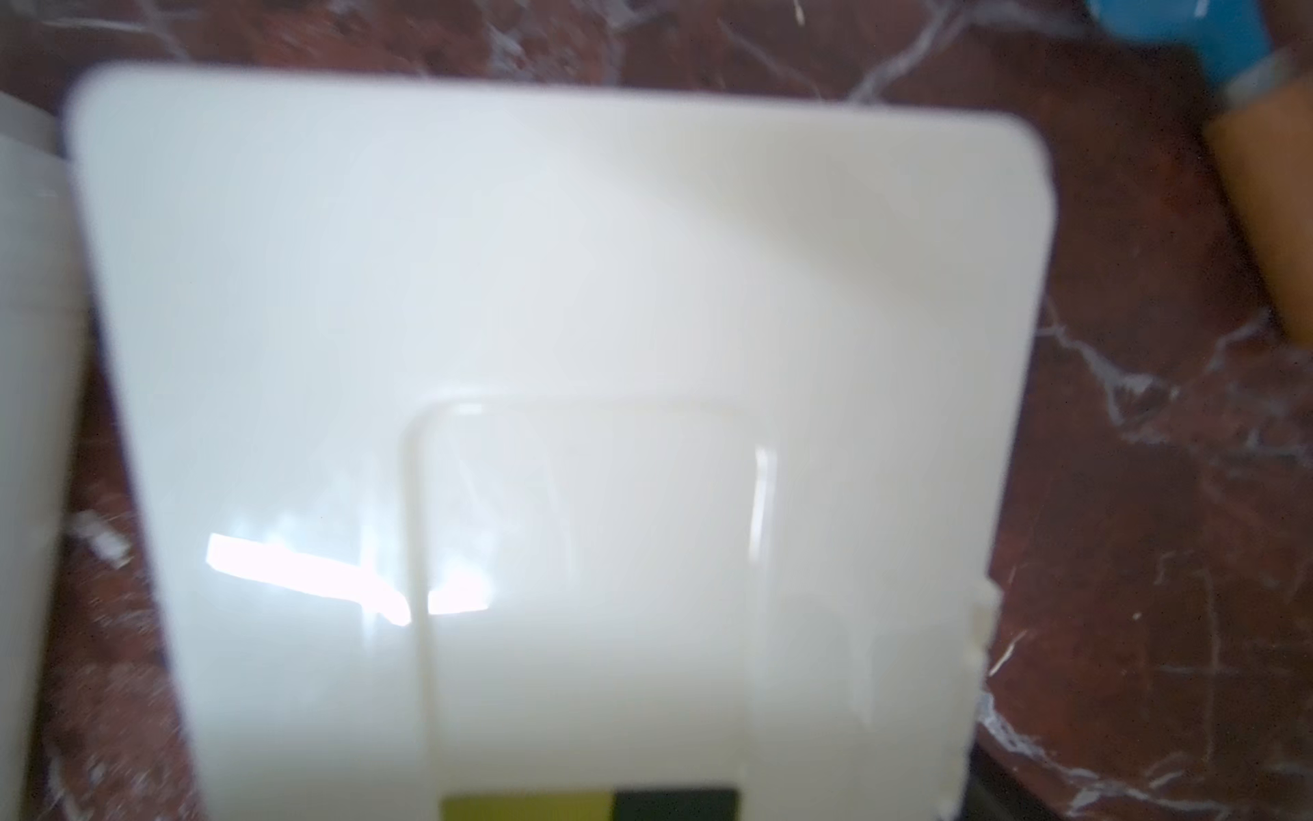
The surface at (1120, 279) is 0.0 cm above the work surface.
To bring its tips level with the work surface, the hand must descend 8.6 cm.
